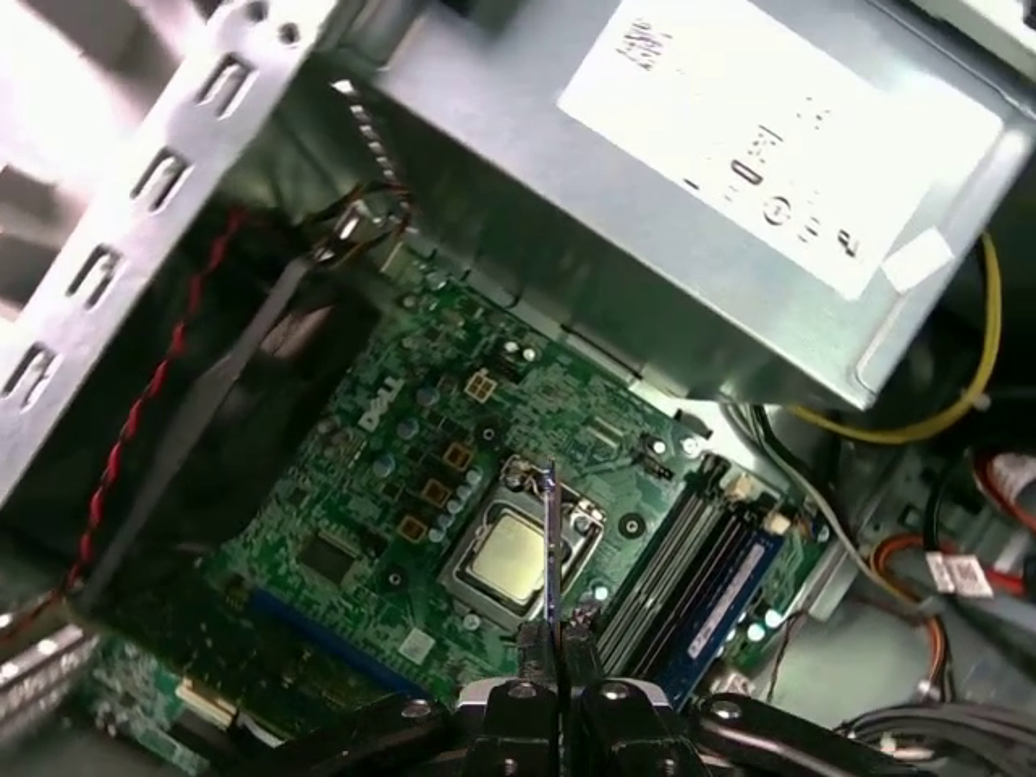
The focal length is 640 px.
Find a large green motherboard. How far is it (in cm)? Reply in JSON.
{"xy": [382, 570], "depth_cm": 27.9}
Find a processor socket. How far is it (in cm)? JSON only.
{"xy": [494, 567], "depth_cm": 27.4}
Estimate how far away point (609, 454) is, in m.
0.282
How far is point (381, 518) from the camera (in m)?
0.279
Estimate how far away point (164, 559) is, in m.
0.167
